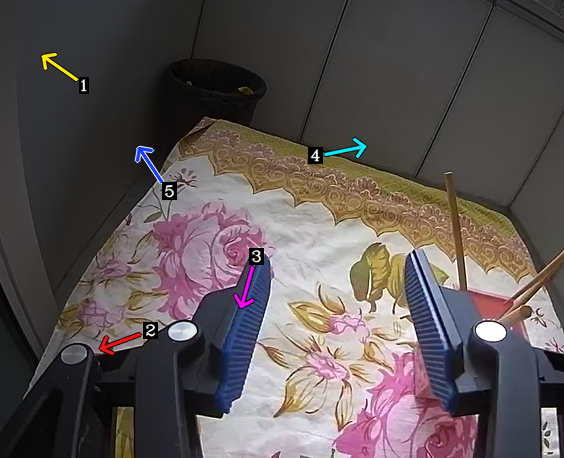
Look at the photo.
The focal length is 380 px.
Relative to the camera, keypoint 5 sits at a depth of 900 mm.
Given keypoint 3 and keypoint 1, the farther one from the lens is keypoint 1.
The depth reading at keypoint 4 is 1148 mm.
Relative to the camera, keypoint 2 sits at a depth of 294 mm.
